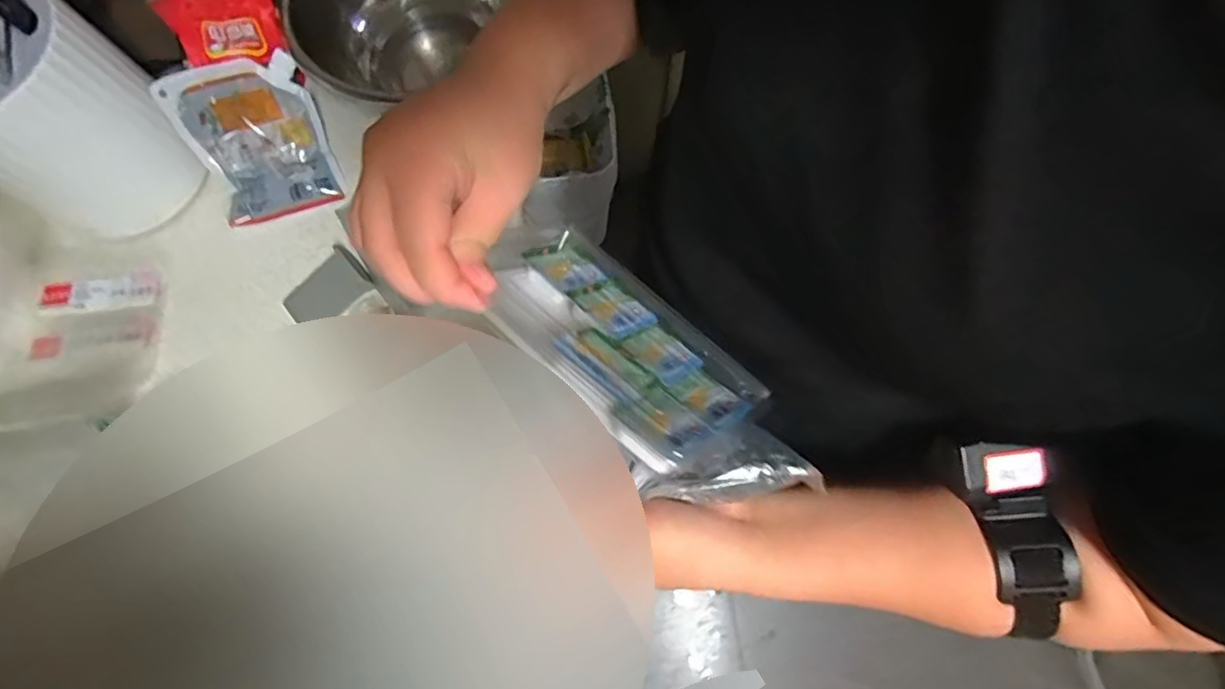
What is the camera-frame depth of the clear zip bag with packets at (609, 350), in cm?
30.4
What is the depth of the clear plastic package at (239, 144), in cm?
64.3
